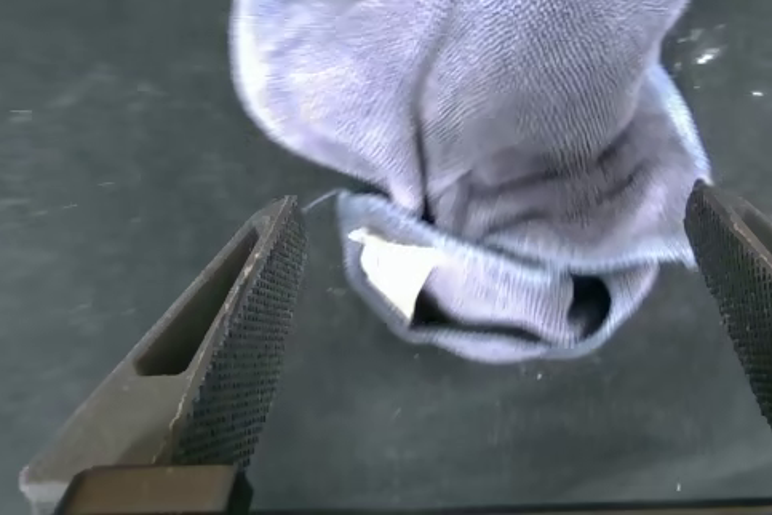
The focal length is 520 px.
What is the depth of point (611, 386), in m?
0.246
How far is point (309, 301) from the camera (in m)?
0.199
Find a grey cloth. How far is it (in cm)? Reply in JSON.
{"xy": [448, 69], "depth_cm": 11.4}
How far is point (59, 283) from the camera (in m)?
0.179
